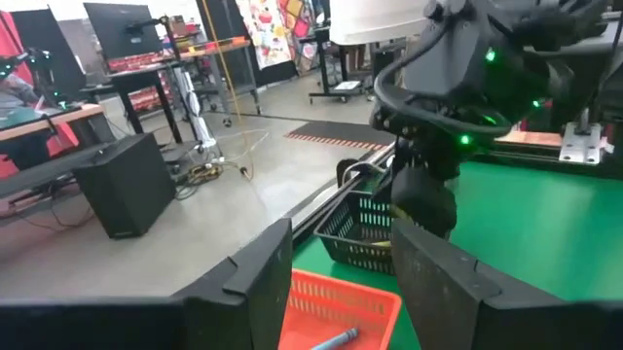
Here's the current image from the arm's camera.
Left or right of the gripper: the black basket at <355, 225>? right
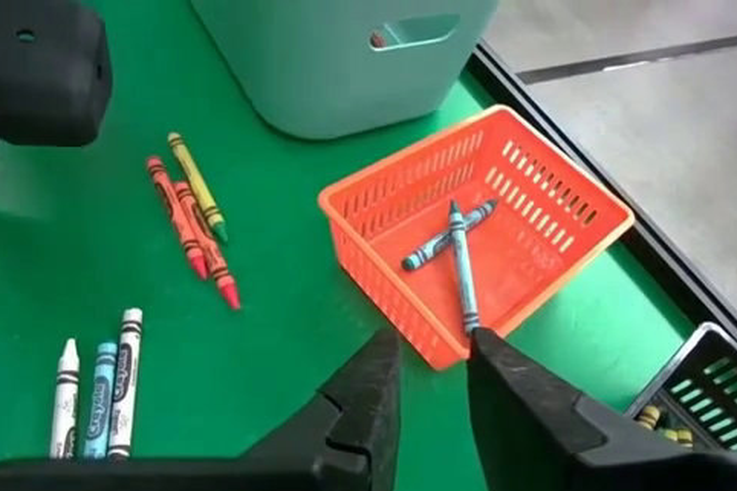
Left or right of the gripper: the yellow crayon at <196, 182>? left
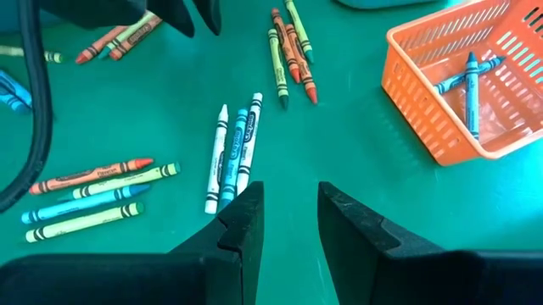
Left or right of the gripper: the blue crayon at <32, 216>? left
